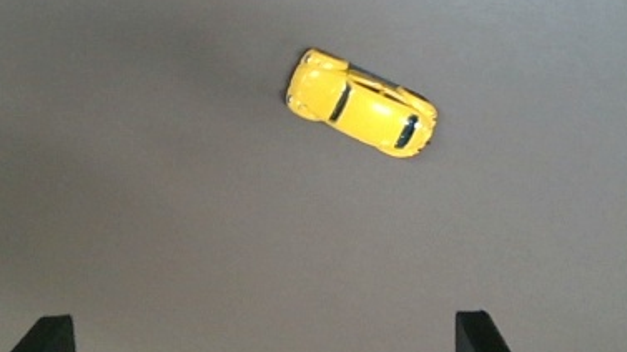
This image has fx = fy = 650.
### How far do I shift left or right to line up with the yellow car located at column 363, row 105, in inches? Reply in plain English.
Seen from the wrist camera, the yellow car located at column 363, row 105 is offset from the fingertips by 1.9 in to the right.

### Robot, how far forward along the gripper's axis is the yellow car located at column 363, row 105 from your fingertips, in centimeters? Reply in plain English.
The forward offset of the yellow car located at column 363, row 105 from the gripper's fingertips along the gripper's axis is 26.0 cm.

